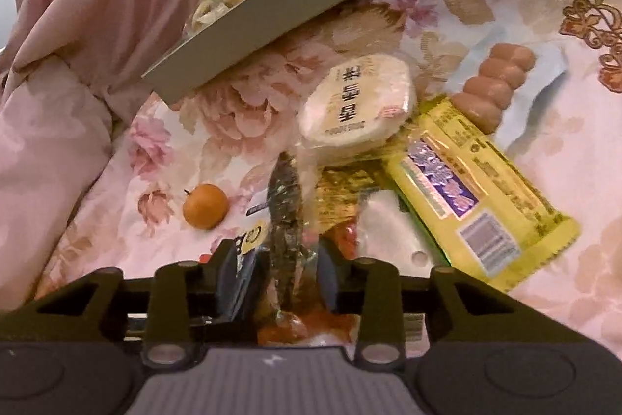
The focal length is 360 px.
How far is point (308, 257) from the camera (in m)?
0.132
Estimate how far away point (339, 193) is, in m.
0.204
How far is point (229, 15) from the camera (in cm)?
24.0
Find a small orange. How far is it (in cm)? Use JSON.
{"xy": [206, 206], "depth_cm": 26.3}
